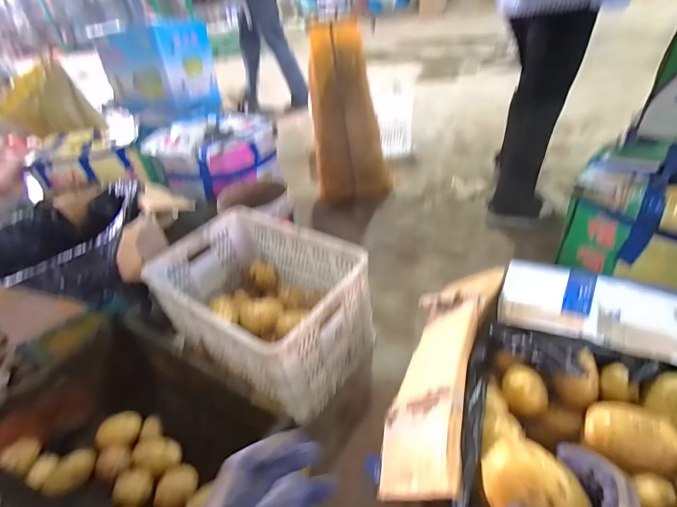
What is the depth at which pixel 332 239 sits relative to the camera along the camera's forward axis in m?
0.989

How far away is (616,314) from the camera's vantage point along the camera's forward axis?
2.091 feet

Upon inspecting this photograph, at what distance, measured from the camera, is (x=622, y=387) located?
573mm

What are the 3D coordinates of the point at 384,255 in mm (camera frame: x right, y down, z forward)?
(162, 6, 1372)

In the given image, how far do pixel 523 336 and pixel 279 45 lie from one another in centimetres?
236.1

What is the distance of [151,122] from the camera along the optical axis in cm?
175.5

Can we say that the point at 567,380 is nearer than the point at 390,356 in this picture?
Yes

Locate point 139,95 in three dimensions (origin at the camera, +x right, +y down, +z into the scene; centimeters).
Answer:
(-90.6, -71.8, 176.2)

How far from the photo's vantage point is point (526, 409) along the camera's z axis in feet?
1.862

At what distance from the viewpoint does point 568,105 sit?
211.1 cm

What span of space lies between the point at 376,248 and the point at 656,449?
98.6 centimetres

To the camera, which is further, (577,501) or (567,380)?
(567,380)

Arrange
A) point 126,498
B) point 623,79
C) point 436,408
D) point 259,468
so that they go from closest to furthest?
point 259,468
point 436,408
point 126,498
point 623,79

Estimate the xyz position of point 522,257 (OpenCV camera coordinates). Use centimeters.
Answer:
(63.6, 1.5, 134.1)

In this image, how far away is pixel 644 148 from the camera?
1.086 meters

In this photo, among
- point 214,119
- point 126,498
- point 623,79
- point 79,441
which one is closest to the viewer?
point 126,498

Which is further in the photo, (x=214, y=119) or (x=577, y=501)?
(x=214, y=119)

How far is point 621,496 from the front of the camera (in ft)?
1.071

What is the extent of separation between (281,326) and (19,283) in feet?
2.001

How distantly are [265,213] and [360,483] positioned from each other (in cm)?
77.1

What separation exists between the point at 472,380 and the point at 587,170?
683mm

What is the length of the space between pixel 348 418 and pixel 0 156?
166.8cm

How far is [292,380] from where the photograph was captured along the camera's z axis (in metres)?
0.819
